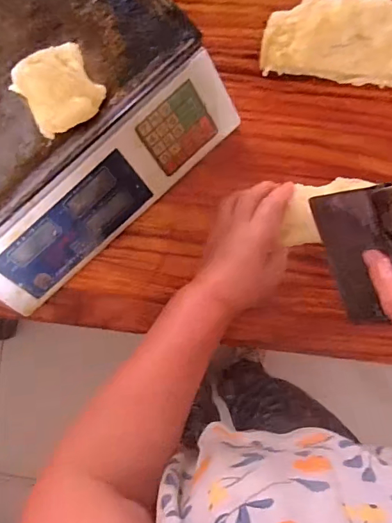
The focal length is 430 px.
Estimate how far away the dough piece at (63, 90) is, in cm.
39.0
